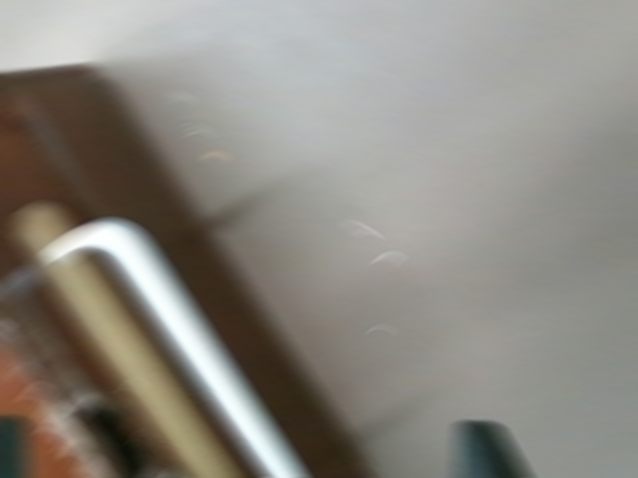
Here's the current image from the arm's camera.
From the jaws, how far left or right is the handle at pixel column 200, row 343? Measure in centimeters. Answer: left 2.8
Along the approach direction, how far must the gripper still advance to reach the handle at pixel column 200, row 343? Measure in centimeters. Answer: 14.6
